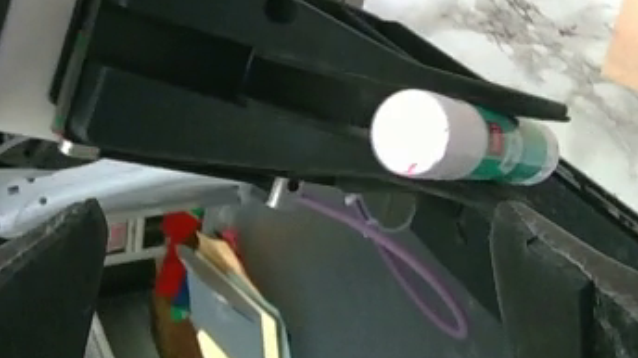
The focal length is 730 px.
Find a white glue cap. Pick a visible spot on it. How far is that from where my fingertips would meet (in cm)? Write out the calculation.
Where the fingertips would meet: at (296, 219), depth ≈ 14.9 cm
White glue cap: at (427, 136), depth ≈ 16.0 cm
Forward = object depth - fingertip depth = 16.0 - 14.9 = 1.1 cm
Right of the fingertips ≈ 2.8 cm
Down from the fingertips ≈ -1.7 cm
Straight-line distance = sqrt(forward^2 + right^2 + down^2) = sqrt(1.1^2 + 2.8^2 + (-1.7)^2) = 3.5 cm
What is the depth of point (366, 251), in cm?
67.7
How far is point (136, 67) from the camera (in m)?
0.196
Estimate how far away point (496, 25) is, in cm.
51.4
